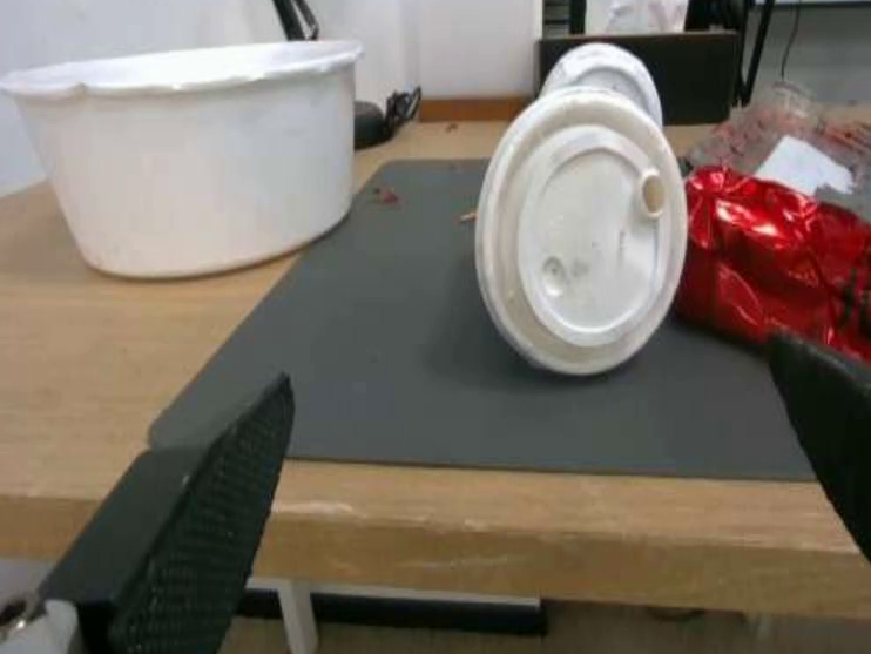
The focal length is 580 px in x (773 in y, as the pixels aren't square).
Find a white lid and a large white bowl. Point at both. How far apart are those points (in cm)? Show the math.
White lid: pixel (582, 200), depth ≈ 22.2 cm
Large white bowl: pixel (195, 161), depth ≈ 32.7 cm
Gap in the image plane ≈ 20.5 cm
Depth gap = 32.7 - 22.2 = 10.5 cm
Distance = sqrt(gap in the image plane^2 + depth gap^2) = sqrt(20.5^2 + 10.5^2) = 23.0 cm
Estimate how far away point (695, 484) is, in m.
0.193
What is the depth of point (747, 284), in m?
0.253
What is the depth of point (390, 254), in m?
0.382
